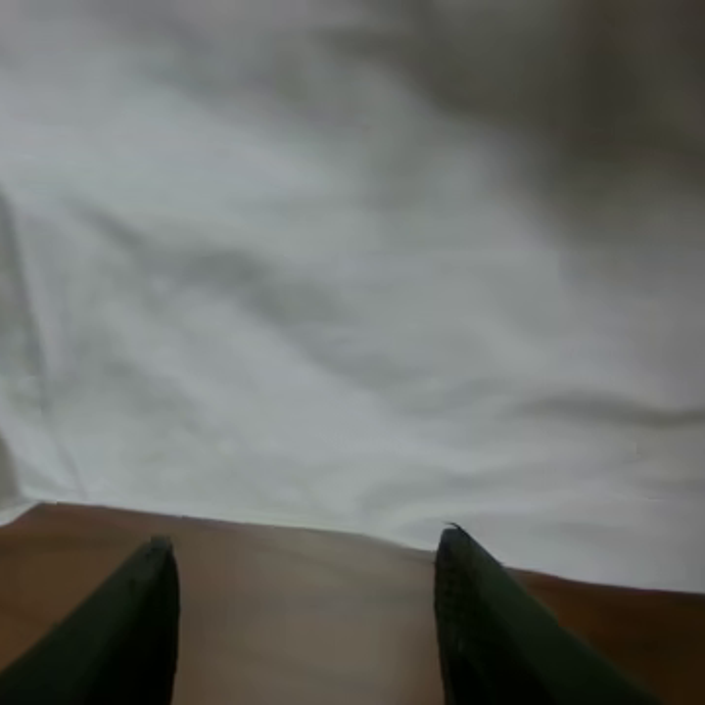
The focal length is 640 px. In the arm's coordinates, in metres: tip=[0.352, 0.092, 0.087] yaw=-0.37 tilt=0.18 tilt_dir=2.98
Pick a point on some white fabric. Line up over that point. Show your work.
White fabric: pixel (378, 267)
Spot straight below the gripper: (365, 317)
Offset right in the image ≈ 0.004 m
Offset up in the image ≈ 0.015 m
Image right, in the arm's axes = (cos(yaw), sin(yaw)) = (cos(-0.37), sin(-0.37)) = (0.932, -0.362)
Image up, in the arm's axes = (-sin(yaw), cos(yaw)) = (0.362, 0.932)
Move = offset right × image right + offset up × image up = 0.004 × (0.932, -0.362) + 0.015 × (0.362, 0.932) = (0.009, 0.013) m
New position = tip + move = (0.352, 0.092) + (0.009, 0.013) = (0.361, 0.105) m
Distance to move = √(0.009² + 0.013²) = 0.016 m
Lined up before the move (within 0.02 m)? 0.016 < 0.02, so yes
